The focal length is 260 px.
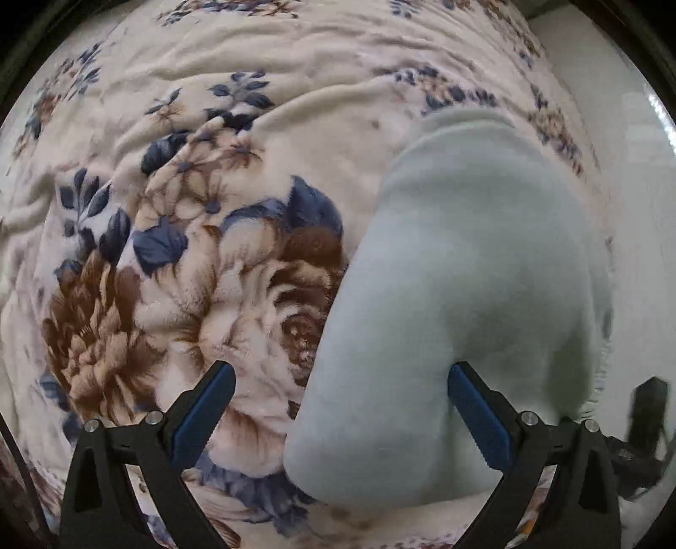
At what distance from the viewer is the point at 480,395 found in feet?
0.267

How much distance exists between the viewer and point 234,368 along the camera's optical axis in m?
0.160

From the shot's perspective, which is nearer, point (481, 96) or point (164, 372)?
point (164, 372)

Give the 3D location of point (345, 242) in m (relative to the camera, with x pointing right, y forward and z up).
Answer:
(0.003, 0.185, 0.033)

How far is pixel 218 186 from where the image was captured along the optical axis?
16.0 cm

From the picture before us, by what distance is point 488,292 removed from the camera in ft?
0.355

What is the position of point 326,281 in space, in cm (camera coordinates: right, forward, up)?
(-1.1, 18.3, 0.5)

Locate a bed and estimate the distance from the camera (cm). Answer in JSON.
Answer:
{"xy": [321, 106], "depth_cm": 18.1}

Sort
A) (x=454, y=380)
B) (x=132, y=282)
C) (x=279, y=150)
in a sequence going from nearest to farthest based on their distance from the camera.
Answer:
(x=454, y=380), (x=132, y=282), (x=279, y=150)

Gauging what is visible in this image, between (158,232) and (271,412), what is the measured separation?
0.495ft

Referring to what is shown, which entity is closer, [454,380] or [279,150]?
[454,380]

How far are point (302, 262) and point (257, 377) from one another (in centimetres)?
8.5

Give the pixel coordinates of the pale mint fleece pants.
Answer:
(461, 270)

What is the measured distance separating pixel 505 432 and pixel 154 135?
27.7 centimetres

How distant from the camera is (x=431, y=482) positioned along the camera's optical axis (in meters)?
0.095

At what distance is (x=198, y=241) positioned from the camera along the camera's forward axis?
157 millimetres

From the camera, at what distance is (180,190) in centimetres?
15.2

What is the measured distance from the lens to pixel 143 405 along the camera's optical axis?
0.440 ft

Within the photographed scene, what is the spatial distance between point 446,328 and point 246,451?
0.162m

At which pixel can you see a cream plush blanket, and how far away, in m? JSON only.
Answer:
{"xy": [220, 296], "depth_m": 0.160}
